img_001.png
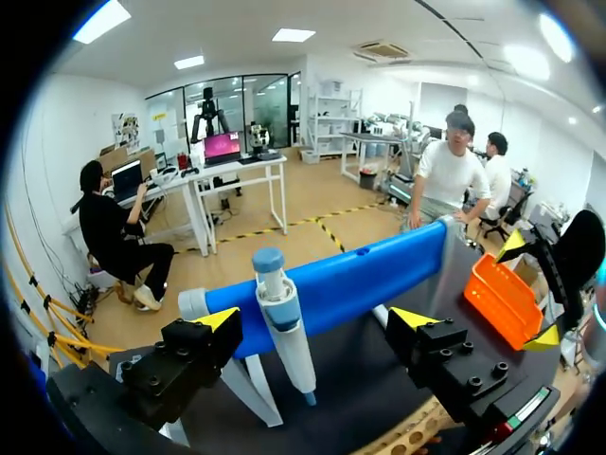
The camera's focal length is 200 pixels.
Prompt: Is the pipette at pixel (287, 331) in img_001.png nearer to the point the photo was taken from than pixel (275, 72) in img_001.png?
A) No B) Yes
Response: B) Yes

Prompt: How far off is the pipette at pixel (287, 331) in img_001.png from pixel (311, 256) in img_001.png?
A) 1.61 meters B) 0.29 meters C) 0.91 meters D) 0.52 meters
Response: A) 1.61 meters

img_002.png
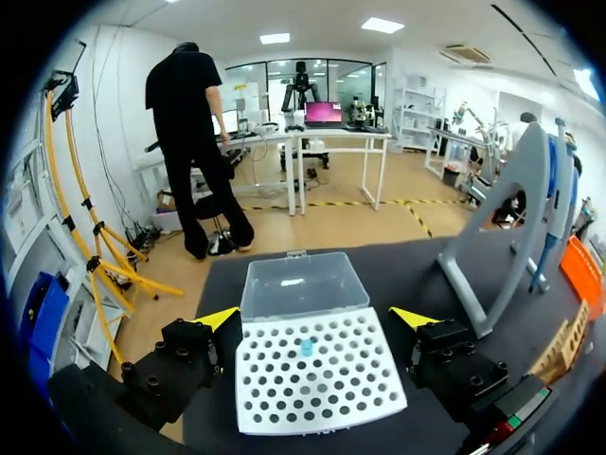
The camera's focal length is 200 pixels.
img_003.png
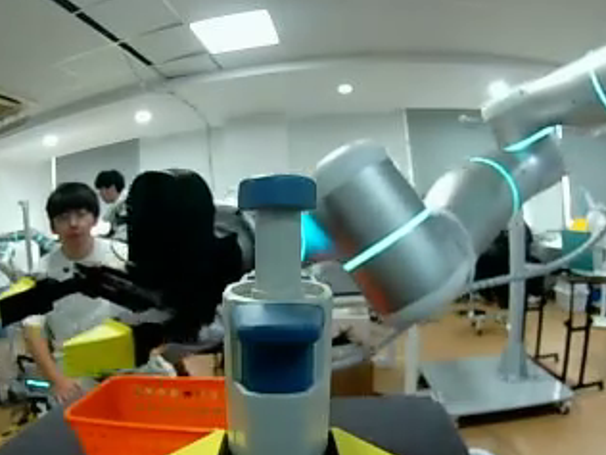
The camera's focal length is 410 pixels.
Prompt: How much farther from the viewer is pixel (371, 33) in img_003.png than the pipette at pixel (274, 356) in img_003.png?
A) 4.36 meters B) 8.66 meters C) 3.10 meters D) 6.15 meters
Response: C) 3.10 meters

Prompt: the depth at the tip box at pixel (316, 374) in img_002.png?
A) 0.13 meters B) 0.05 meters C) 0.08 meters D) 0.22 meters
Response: A) 0.13 meters

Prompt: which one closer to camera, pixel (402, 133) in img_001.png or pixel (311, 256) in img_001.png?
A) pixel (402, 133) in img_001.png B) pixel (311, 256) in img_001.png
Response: B) pixel (311, 256) in img_001.png

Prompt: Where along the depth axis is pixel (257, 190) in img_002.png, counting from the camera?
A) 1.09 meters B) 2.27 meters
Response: B) 2.27 meters

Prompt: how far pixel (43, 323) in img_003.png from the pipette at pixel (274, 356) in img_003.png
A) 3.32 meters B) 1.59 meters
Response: B) 1.59 meters

